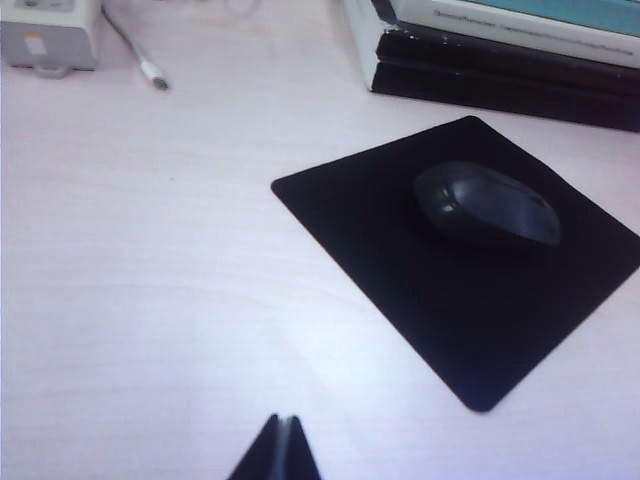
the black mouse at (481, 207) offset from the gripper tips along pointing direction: 17.7 centimetres.
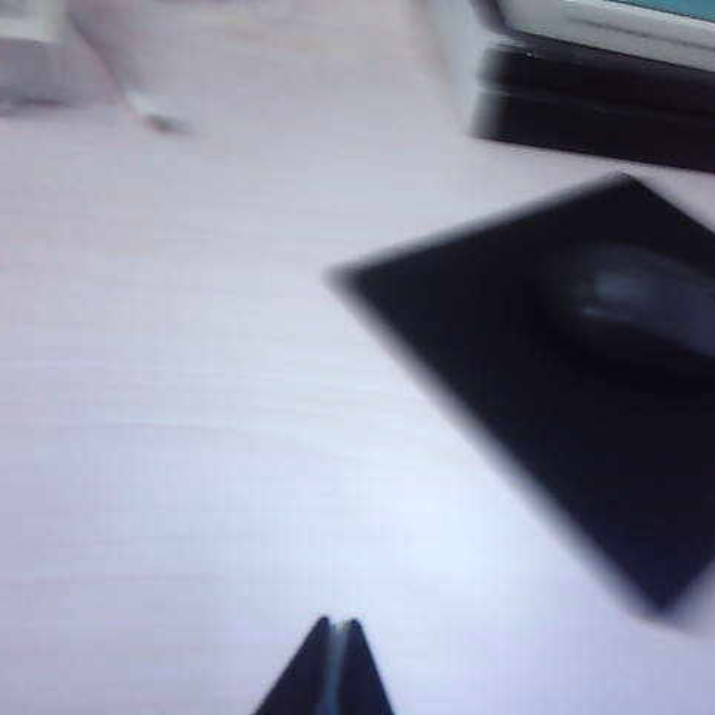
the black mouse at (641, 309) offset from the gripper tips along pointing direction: 17.6 centimetres.
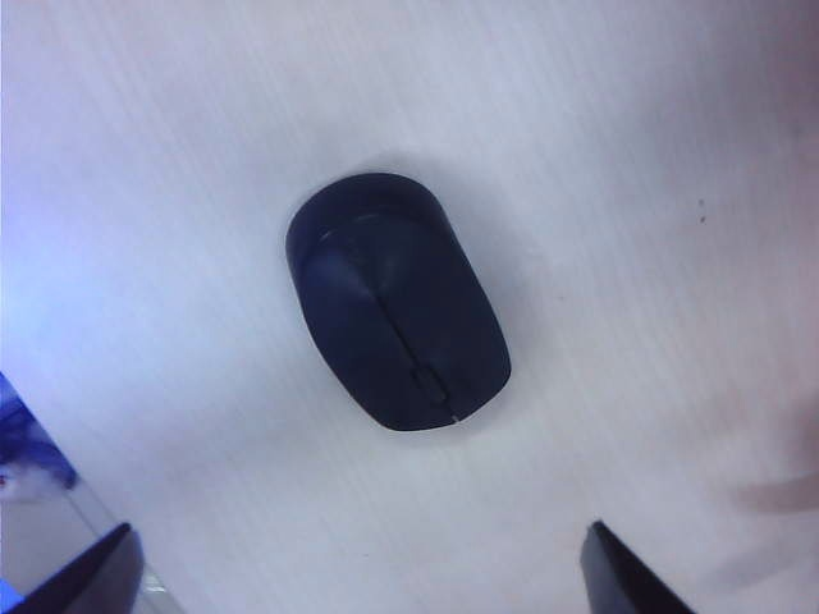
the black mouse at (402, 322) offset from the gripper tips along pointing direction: 10.2 centimetres.
